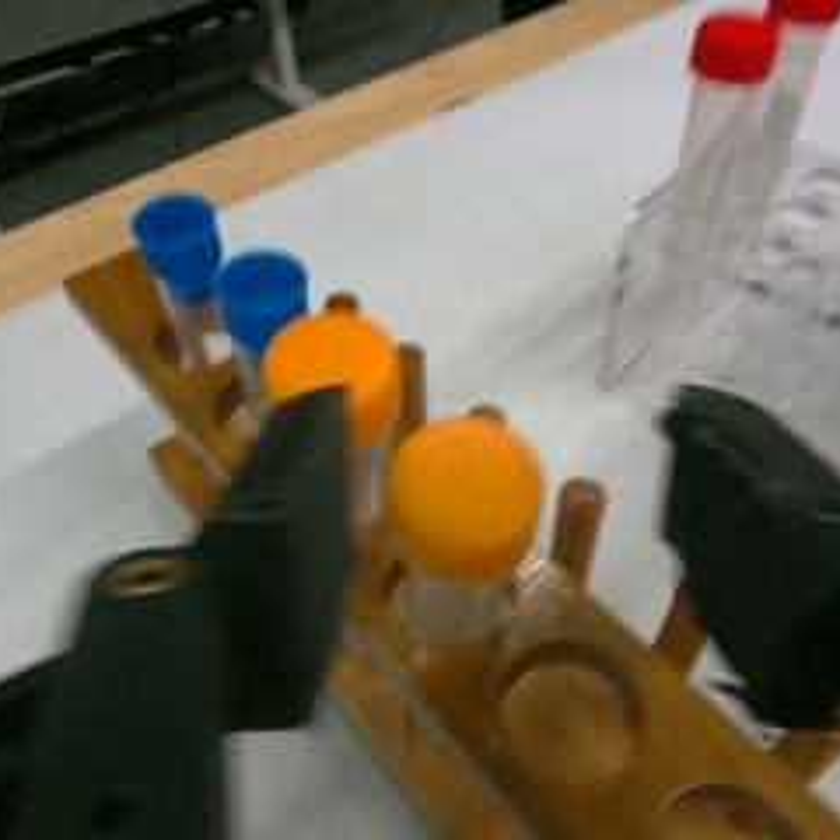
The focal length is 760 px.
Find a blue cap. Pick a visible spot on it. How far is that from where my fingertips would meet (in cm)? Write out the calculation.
Where the fingertips would meet: at (505, 471), depth ≈ 11.4 cm
Blue cap: at (176, 229), depth ≈ 15.1 cm
Forward = object depth − fingertip depth = 15.1 − 11.4 = 3.7 cm
Right of the fingertips ≈ -6.2 cm
Down from the fingertips ≈ -4.6 cm
Straight-line distance = √(forward² + right² + down²) = √(3.7² + (-6.2)² + (-4.6)²) = 8.6 cm
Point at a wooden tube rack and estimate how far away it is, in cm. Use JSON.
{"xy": [586, 712], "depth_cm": 12.8}
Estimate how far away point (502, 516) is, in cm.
9.7
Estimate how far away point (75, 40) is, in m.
1.49
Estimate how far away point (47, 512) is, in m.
0.25
